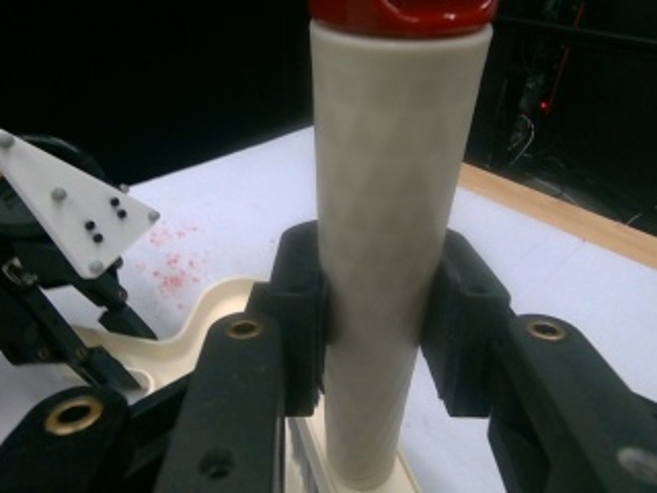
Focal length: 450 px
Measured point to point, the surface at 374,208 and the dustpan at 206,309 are 28.3 centimeters apart.
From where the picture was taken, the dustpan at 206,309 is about 33.1 centimeters away.
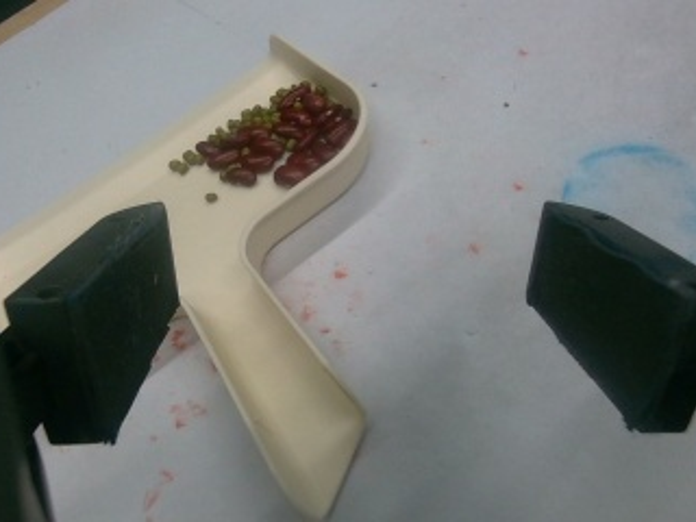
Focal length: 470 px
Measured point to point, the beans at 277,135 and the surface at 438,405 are 13.1 centimeters apart.
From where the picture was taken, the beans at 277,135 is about 20.4 centimeters away.
